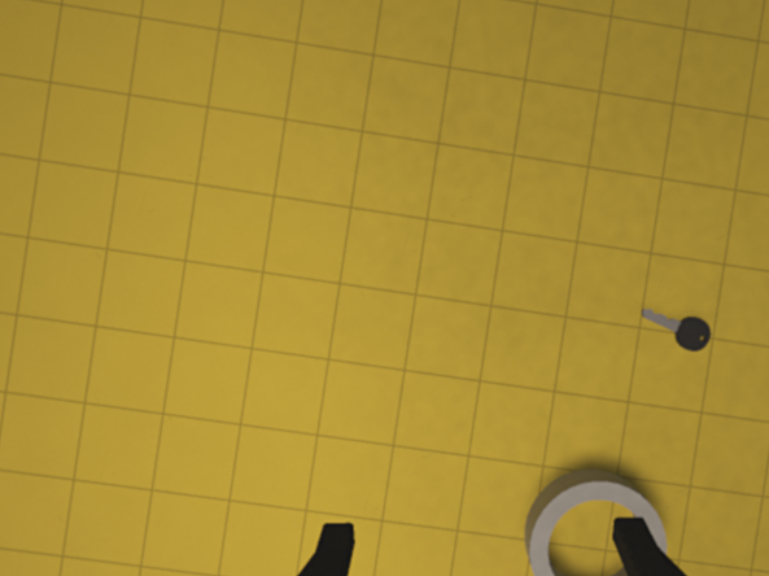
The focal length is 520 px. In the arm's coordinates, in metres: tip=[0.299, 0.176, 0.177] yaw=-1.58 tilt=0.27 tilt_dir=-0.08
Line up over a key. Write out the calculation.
Key: at (684, 330)
Where the gripper would land: (453, 367)
Offset right in the picture ≈ 0.181 m
Offset up in the picture ≈ 0.026 m
Picture right, in the arm's axes = (cos(yaw), sin(yaw)) = (cos(-1.58), sin(-1.58)) = (-0.009, -1.000)
Picture up, in the arm's axes = (-sin(yaw), cos(yaw)) = (1.000, -0.009)
Move = offset right · picture right + offset up · picture up = 0.181 · (-0.009, -1.000) + 0.026 · (1.000, -0.009) = (0.024, -0.181) m
Goal = tip + move = (0.299, 0.176) + (0.024, -0.181) = (0.323, -0.005) m
Distance to move = √(0.024² + (-0.181)²) = 0.183 m
Lined up to begin with (within 0.02 m)? 0.183 ≥ 0.02, so no
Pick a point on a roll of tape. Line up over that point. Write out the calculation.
Roll of tape: at (542, 520)
Where the gripper would land: (453, 367)
Offset right in the picture ≈ 0.063 m
Offset up in the picture ≈ -0.111 m
Picture right, in the arm's axes = (cos(yaw), sin(yaw)) = (cos(-1.58), sin(-1.58)) = (-0.009, -1.000)
Picture up, in the arm's axes = (-sin(yaw), cos(yaw)) = (1.000, -0.009)
Move = offset right · picture right + offset up · picture up = 0.063 · (-0.009, -1.000) + (-0.111) · (1.000, -0.009) = (-0.112, -0.062) m
Goal = tip + move = (0.299, 0.176) + (-0.112, -0.062) = (0.187, 0.114) m
Distance to move = √((-0.112)² + (-0.062)²) = 0.128 m
Lined up to begin with (within 0.02 m)? 0.128 ≥ 0.02, so no
